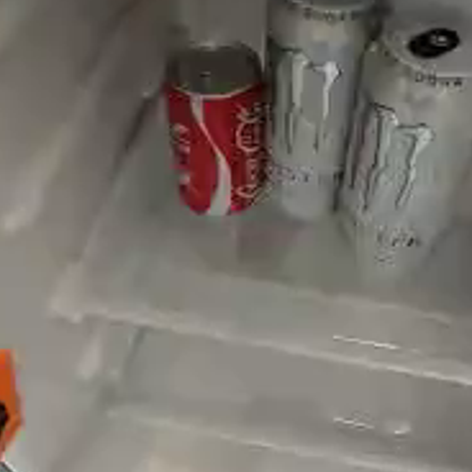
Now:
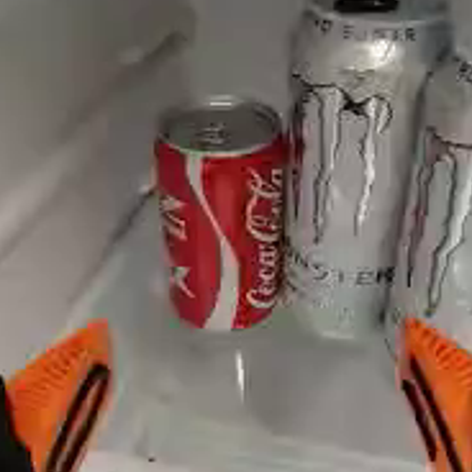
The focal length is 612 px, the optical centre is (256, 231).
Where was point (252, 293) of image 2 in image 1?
[241, 188]
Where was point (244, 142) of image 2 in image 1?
[233, 84]
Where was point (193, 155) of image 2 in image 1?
[196, 96]
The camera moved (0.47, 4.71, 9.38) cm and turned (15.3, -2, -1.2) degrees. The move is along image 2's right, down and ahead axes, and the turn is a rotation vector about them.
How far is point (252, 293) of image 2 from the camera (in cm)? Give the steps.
In image 1: (241, 188)
Lens distortion: small
Corrected for the turn = (241, 188) rotated by (-15.3, 2, 1.2) degrees = (262, 353)
Shift in y = 353 - 293 = 60 px
Pixels from centre = 353 - 231 = 122 px
Depth = (focal length · move down - pixels from centre · move ahead) / shift = (612 · 4.71 - 122 · 9.38) / 60 = (2882.52 - 1144.36) / 60 = 1738.16 / 60 = 29.0 cm
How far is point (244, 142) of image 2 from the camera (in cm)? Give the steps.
In image 1: (233, 84)
Lens distortion: small
Corrected for the turn = (233, 84) rotated by (-15.3, 2, 1.2) degrees = (256, 250)
Shift in y = 250 - 142 = 108 px
Pixels from centre = 250 - 231 = 19 px
Depth = (focal length · move down - pixels from centre · move ahead) / shift = (612 · 4.71 - 19 · 9.38) / 108 = (2882.52 - 178.22) / 108 = 2704.3 / 108 = 25.0 cm
